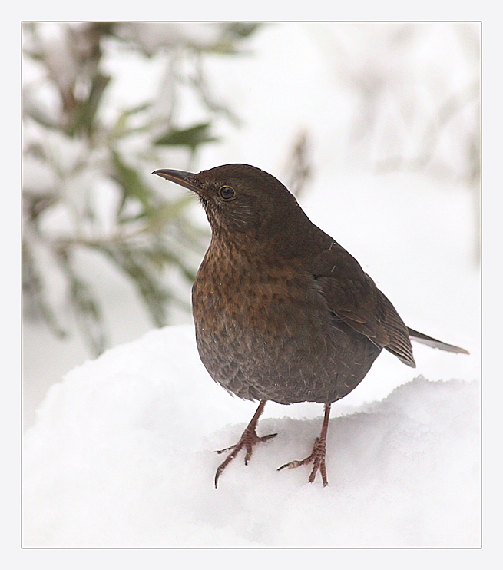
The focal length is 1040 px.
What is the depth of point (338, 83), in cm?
78.2
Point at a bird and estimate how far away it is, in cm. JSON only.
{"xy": [283, 304], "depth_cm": 54.7}
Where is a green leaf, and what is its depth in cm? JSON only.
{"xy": [187, 136], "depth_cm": 73.7}
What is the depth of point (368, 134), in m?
0.754
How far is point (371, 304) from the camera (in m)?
0.582
